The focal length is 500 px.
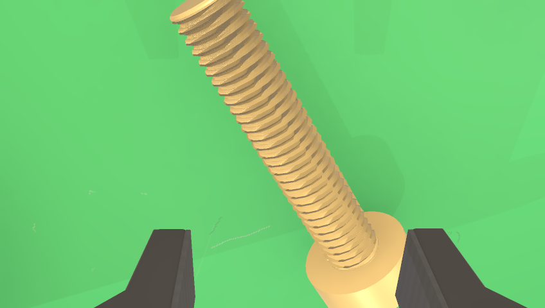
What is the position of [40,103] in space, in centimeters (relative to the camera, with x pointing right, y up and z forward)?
(-6.1, 1.3, 13.0)

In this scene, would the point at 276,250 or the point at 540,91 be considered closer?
the point at 540,91

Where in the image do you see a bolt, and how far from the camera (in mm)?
[296, 158], 118 mm

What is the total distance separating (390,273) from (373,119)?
4.2 cm

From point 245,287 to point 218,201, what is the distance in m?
0.036

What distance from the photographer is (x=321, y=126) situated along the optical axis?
0.455ft

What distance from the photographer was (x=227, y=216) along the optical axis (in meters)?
0.152

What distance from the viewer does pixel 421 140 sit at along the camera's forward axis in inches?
5.63

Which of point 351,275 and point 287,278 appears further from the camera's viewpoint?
point 287,278

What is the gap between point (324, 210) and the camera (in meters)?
0.126

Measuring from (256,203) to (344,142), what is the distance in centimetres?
3.2

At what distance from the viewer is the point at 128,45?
124mm

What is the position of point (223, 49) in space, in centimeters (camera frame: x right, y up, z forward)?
(-1.0, 2.2, 10.5)

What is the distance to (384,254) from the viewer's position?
0.134m

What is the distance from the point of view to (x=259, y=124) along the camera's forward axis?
11.3cm

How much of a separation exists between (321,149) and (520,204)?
7.6 centimetres

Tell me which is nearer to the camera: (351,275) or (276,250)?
(351,275)

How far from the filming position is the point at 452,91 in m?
0.136
